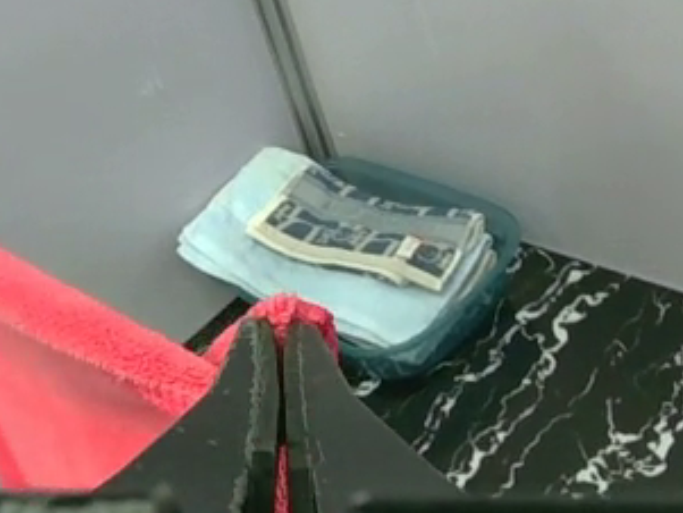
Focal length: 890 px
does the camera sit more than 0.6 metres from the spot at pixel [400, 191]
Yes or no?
Yes
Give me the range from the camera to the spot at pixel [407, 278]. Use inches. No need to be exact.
The spot at pixel [407, 278] sits about 37 inches away.
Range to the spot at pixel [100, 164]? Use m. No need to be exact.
Depth: 0.96 metres.
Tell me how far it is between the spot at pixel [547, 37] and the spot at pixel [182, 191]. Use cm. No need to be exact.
Just about 46 centimetres.
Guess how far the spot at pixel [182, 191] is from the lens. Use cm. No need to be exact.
That's 105 centimetres.
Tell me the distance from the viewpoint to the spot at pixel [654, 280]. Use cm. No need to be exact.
Estimated at 94 centimetres.
